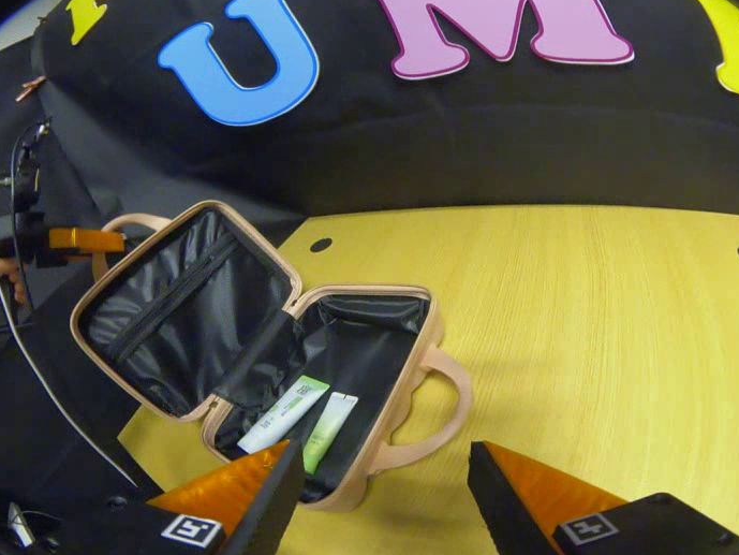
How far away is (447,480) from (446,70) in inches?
24.38

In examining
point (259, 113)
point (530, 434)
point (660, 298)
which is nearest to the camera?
point (530, 434)

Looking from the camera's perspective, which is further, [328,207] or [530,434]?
[328,207]

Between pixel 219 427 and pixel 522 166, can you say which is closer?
pixel 219 427

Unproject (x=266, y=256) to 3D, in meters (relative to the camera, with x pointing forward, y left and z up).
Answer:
(0.532, 0.165, 0.040)

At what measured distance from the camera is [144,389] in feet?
1.218

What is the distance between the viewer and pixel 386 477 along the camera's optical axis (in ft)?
1.037

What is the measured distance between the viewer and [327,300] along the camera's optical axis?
54.2 cm

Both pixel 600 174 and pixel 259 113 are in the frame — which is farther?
pixel 259 113

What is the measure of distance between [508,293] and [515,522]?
17.43 inches

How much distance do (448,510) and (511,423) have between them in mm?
128

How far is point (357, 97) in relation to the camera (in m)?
0.522

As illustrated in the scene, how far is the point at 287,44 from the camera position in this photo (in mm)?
443

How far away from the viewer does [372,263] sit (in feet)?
2.216

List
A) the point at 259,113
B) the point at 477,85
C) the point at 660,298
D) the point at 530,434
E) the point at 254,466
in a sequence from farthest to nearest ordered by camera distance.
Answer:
1. the point at 259,113
2. the point at 477,85
3. the point at 660,298
4. the point at 530,434
5. the point at 254,466

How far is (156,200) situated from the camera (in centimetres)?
76.7

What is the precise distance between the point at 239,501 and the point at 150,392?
15.74 inches

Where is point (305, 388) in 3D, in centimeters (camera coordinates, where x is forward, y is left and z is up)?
(44.6, 9.0, -17.2)

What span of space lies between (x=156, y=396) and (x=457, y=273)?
513mm

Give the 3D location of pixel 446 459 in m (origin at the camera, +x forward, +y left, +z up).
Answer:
(0.312, -0.082, -0.220)

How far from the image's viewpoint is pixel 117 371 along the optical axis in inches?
13.86

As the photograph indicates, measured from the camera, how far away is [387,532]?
0.259m

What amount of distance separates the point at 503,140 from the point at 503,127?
2.9 cm
